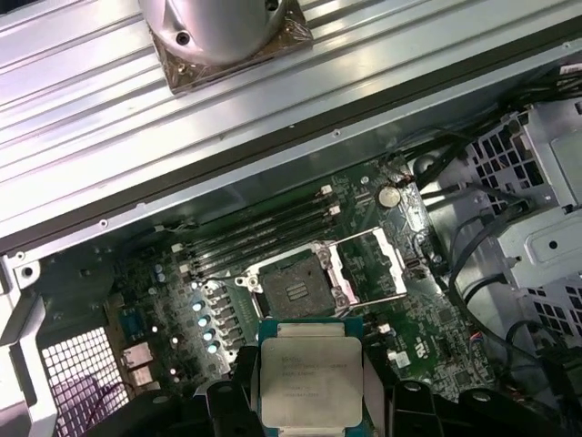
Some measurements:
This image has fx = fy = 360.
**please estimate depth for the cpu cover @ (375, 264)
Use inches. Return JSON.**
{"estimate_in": 13.4}

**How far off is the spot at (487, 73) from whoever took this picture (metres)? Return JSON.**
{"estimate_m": 0.199}

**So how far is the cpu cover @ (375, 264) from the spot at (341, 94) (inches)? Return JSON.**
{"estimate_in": 7.0}

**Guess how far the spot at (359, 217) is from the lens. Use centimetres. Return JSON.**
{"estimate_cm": 34.5}

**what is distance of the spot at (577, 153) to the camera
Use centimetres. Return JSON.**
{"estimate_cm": 26.3}

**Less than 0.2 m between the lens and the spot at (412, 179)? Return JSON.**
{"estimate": false}

